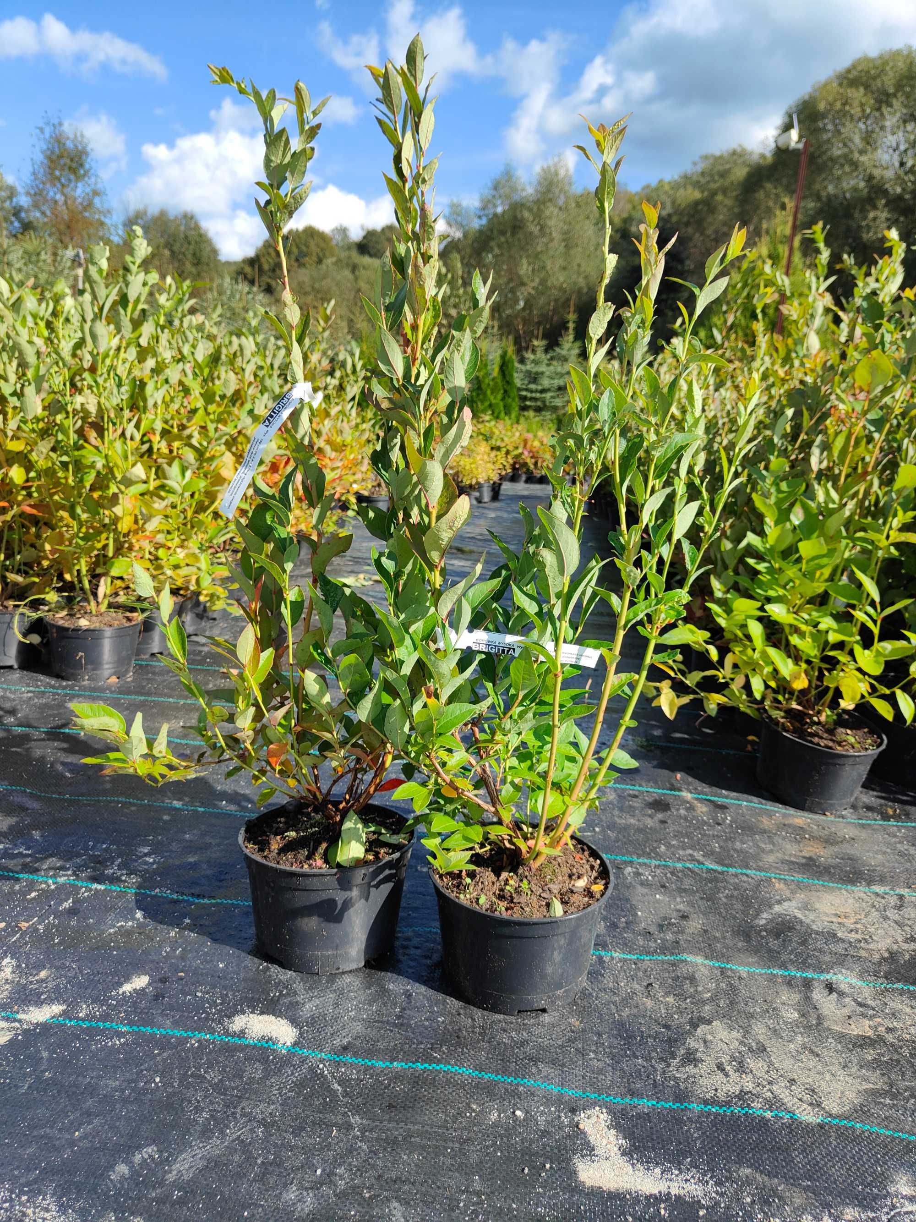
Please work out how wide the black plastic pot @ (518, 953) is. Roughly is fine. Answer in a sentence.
The real width of the black plastic pot @ (518, 953) is roughly 21 centimetres.
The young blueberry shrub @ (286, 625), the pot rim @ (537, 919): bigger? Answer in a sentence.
Comparing the young blueberry shrub @ (286, 625) with the pot rim @ (537, 919) by longest dimension, the larger is the young blueberry shrub.
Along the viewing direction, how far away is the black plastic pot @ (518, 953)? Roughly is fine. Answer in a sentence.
The distance from the camera to the black plastic pot @ (518, 953) is 116 centimetres.
